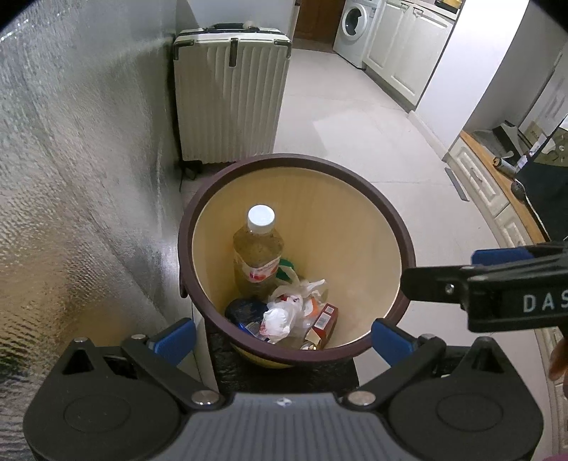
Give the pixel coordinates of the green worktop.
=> not in frame
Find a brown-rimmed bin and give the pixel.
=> [383, 206]
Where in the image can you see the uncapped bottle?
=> uncapped bottle not visible
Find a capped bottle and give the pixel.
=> [258, 255]
